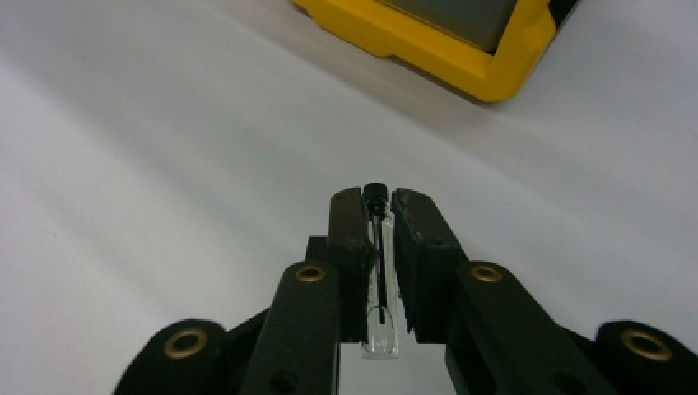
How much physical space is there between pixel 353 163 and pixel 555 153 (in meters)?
0.11

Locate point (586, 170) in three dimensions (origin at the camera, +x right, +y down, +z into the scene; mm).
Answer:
(122, -14, 181)

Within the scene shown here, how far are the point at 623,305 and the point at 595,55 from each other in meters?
0.15

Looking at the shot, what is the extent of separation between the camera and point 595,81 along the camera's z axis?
20.3 cm

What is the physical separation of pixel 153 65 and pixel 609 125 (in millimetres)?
268

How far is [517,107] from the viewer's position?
198 mm

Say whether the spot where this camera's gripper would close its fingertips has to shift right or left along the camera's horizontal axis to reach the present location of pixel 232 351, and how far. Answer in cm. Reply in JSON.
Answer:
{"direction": "left", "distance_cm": 2.9}

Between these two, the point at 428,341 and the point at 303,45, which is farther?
the point at 303,45

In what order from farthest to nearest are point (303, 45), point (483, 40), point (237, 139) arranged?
point (303, 45) > point (237, 139) > point (483, 40)

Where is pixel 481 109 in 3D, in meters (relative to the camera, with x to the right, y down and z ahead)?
(0.074, -0.049, 0.199)

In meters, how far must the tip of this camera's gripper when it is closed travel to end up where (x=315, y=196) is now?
0.07

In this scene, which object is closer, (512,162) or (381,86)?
(512,162)

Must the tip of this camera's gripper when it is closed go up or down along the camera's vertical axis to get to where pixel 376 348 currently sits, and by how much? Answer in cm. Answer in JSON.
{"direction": "down", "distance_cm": 2.6}

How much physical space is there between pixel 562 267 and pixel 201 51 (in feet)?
0.77

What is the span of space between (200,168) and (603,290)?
20.3cm

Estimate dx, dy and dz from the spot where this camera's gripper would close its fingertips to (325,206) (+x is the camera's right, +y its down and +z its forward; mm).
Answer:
(-20, -2, 66)

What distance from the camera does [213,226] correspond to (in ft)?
0.58

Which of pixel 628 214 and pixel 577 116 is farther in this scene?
pixel 577 116

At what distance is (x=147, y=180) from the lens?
18.9 cm

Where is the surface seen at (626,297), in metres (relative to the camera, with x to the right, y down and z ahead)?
(0.122, 0.044, 0.156)

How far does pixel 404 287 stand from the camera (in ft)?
0.27

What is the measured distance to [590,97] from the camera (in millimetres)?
199

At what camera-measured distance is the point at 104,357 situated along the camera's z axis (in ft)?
0.50

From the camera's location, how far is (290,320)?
0.06 meters

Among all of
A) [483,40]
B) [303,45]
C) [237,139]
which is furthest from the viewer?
[303,45]

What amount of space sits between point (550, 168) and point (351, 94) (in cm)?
11.4

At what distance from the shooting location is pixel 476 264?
0.241 ft
